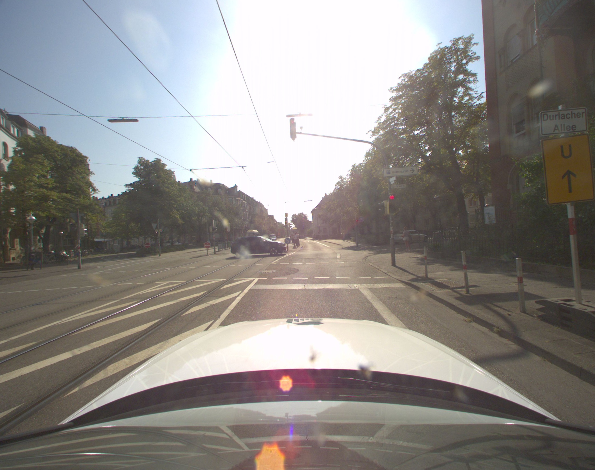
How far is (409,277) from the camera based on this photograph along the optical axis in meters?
7.16

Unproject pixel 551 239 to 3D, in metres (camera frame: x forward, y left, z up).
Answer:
(6.44, -7.22, -0.16)

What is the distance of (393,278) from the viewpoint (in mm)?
7330

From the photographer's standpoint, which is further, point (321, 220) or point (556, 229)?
point (321, 220)

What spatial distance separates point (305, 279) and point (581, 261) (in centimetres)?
677

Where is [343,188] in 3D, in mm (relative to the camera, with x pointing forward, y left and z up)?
(29352, -5539, 5856)

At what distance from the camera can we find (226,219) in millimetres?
54012

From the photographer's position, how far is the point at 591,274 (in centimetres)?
489

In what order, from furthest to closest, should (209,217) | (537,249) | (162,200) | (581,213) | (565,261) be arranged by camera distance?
1. (209,217)
2. (162,200)
3. (537,249)
4. (565,261)
5. (581,213)

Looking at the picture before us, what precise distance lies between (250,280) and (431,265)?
693 cm

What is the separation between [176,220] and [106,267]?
18.2 meters

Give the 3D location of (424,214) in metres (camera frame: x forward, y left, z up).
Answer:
(53.06, -29.20, 4.58)

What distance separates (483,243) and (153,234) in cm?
3600

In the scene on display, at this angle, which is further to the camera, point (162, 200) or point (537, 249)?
point (162, 200)

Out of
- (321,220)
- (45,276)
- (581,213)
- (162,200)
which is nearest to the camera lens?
(581,213)

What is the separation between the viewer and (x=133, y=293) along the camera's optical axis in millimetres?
6422

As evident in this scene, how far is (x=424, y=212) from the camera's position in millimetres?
52999

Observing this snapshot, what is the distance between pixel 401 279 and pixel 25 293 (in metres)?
12.8

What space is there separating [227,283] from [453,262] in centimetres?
849

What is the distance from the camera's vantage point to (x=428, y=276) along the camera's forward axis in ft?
22.2

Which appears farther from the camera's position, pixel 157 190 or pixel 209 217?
pixel 209 217

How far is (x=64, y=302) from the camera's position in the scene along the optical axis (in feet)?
19.2

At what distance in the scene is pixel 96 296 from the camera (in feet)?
21.1
